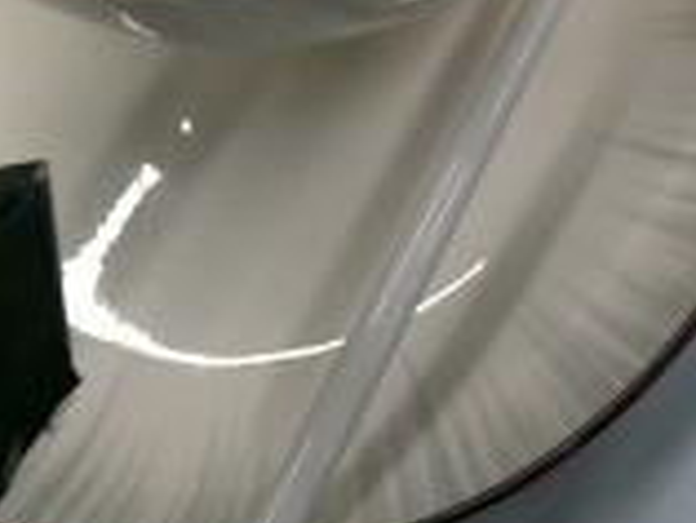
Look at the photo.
**Guess how far the white chopstick at (423, 237) is from the lens. Use m.**
The white chopstick at (423, 237) lies at roughly 0.158 metres from the camera.

**Pick the farther one: the surface at (24, 144) or the surface at (529, 405).**
Of the surface at (24, 144) and the surface at (529, 405), the one sitting further away is the surface at (24, 144).

**What depth does the camera see the surface at (458, 467) at in m?**
The estimated depth of the surface at (458, 467) from the camera is 0.135 metres.

**Q: distance between the surface at (458, 472) and the white chopstick at (423, 237) in m?**
A string stretched from the surface at (458, 472) to the white chopstick at (423, 237) would measure 0.041 metres.

**What's the camera's distance to the surface at (645, 2) in m?**
The camera sees the surface at (645, 2) at a depth of 0.149 metres.

**Need depth of the surface at (458, 472) from the camera. Use m.**
The distance from the camera to the surface at (458, 472) is 0.134 metres.

